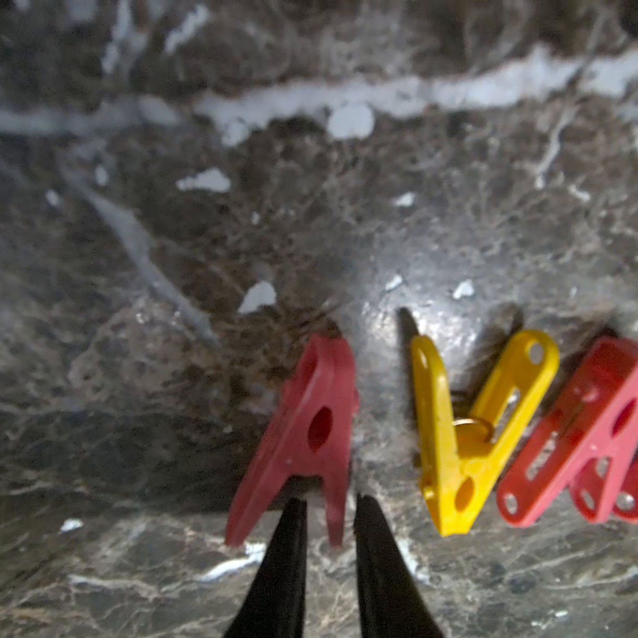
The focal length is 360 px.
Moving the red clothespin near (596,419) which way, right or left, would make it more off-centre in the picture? Right.
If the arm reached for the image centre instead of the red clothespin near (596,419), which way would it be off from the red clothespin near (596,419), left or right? Left.
